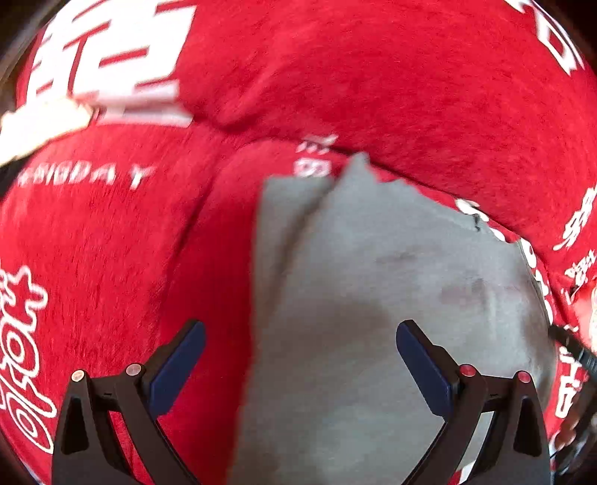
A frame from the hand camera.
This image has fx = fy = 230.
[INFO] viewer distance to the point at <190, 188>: 7.4 inches
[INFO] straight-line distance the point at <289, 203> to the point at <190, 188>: 3.8 inches
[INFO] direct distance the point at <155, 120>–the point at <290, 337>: 11.5 inches
